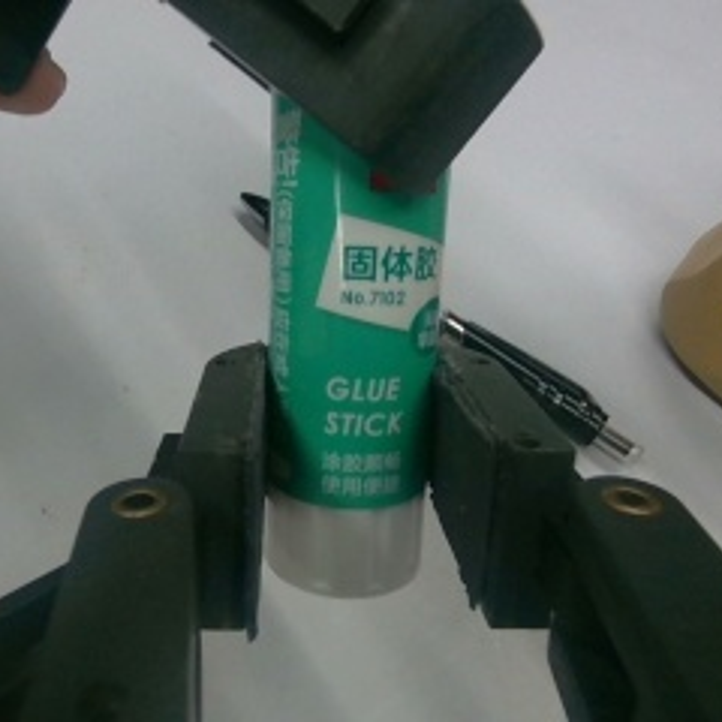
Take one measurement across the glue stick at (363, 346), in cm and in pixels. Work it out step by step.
Real size ≈ 2.2 cm
Edges: (269, 343), (434, 349)
Apparent size = √((434 - 269)² + (349 - 343)²) = 165 px
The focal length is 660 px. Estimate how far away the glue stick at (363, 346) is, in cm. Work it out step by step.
Distance from the camera = focal length · real size / apparent size = 660 · 2.2 / 165 = 8.8 cm
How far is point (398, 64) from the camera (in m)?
0.062
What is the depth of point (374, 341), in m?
0.083
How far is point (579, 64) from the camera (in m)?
0.278
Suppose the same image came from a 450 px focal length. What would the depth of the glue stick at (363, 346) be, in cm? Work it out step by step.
Distance from the camera = focal length · real size / apparent size = 450 · 2.2 / 165 = 6.0 cm
